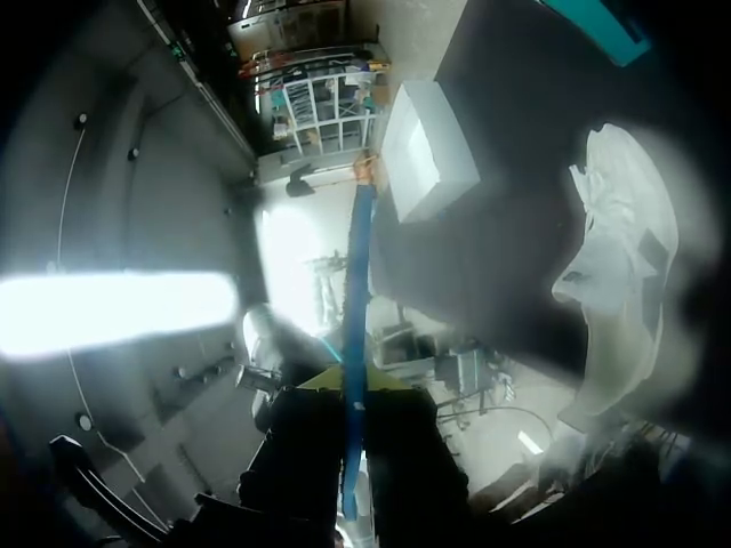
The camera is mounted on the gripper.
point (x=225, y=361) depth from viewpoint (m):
3.4
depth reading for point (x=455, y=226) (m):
0.6
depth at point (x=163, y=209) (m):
2.3
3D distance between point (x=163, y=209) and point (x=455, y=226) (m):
3.4
